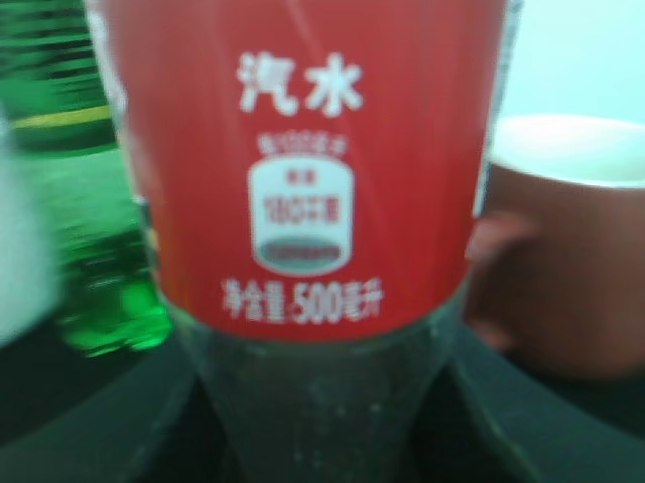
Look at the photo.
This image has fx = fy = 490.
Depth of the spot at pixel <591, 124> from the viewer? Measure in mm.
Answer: 246 millimeters
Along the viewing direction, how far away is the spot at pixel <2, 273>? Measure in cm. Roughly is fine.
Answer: 20 centimeters
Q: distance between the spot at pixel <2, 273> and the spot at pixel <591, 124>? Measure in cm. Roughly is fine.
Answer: 27 centimeters
